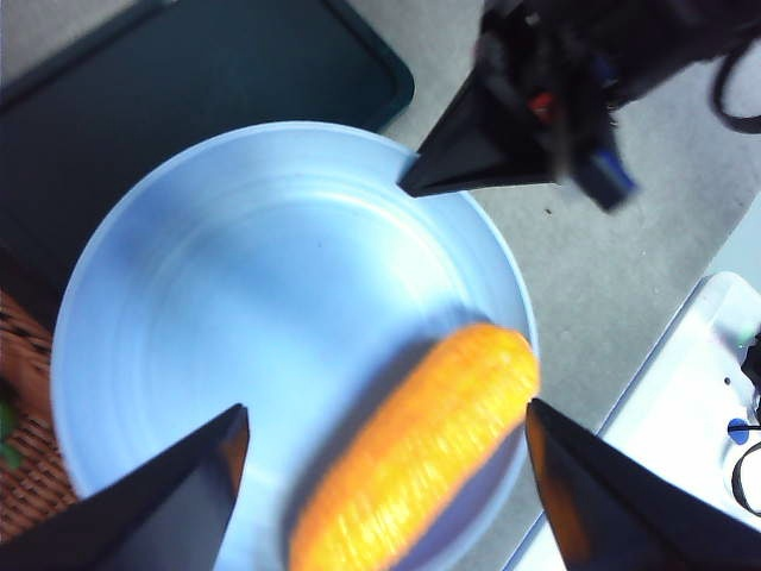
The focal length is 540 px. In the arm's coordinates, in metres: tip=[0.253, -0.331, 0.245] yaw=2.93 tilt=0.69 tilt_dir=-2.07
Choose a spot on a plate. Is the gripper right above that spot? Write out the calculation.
Plate: pixel (268, 274)
Where the gripper would land: (327, 433)
Offset right in the picture ≈ -0.030 m
Offset up in the picture ≈ 0.069 m
Picture right, in the arm's axes = (cos(yaw), sin(yaw)) = (cos(2.93), sin(2.93)) = (-0.978, 0.210)
Picture up, in the arm's axes = (-sin(yaw), cos(yaw)) = (-0.210, -0.978)
Move = offset right × picture right + offset up × picture up = -0.030 × (-0.978, 0.210) + 0.069 × (-0.210, -0.978) = (0.015, -0.074) m
New position = tip + move = (0.253, -0.331) + (0.015, -0.074) = (0.268, -0.405) m
Length of the move = √(0.015² + (-0.074)²) = 0.076 m
Lined up (within 0.02 m)? 0.076 ≥ 0.02, so no
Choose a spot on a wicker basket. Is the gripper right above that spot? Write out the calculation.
Wicker basket: pixel (36, 490)
Where the gripper would land: (327, 433)
Offset right in the picture ≈ -0.141 m
Offset up in the picture ≈ -0.026 m
Picture right, in the arm's axes = (cos(yaw), sin(yaw)) = (cos(2.93), sin(2.93)) = (-0.978, 0.210)
Picture up, in the arm's axes = (-sin(yaw), cos(yaw)) = (-0.210, -0.978)
Move = offset right × picture right + offset up × picture up = -0.141 × (-0.978, 0.210) + (-0.026) × (-0.210, -0.978) = (0.143, -0.004) m
New position = tip + move = (0.253, -0.331) + (0.143, -0.004) = (0.396, -0.335) m
Length of the move = √(0.143² + (-0.004)²) = 0.143 m
Lined up (within 0.02 m)? 0.143 ≥ 0.02, so no
